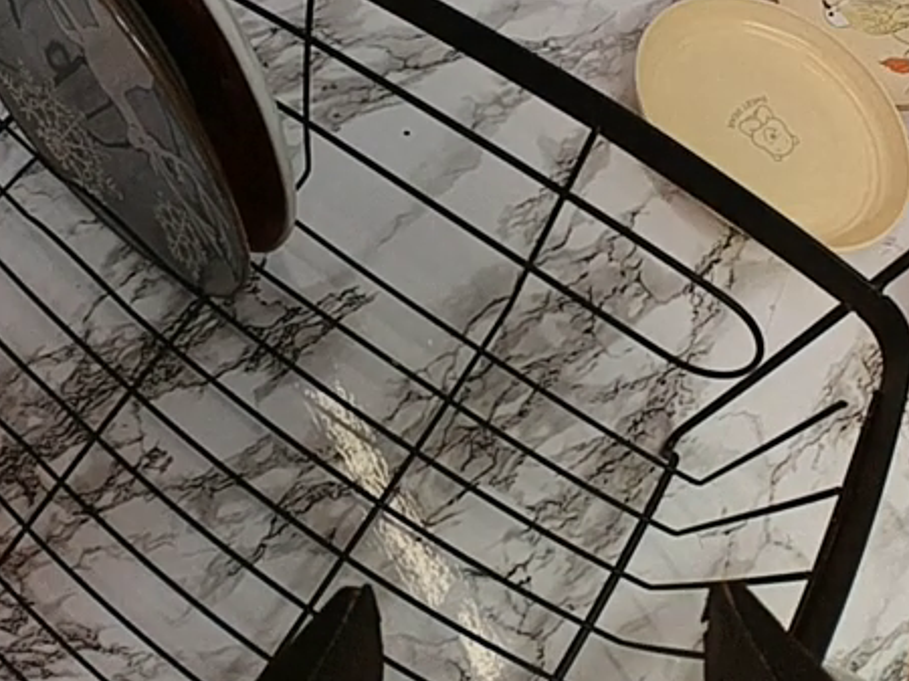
If the camera pans left, will the round cream-yellow glazed plate near (762, 93) drift toward the middle of the frame?
No.
Would a person facing the camera need to reach to their right to get the round cream-yellow glazed plate near (762, 93)?
No.
Suppose the robot wants the dish rack near (5, 443) to leave its view as fast as possible. Should it rotate the camera right or left?
Right.
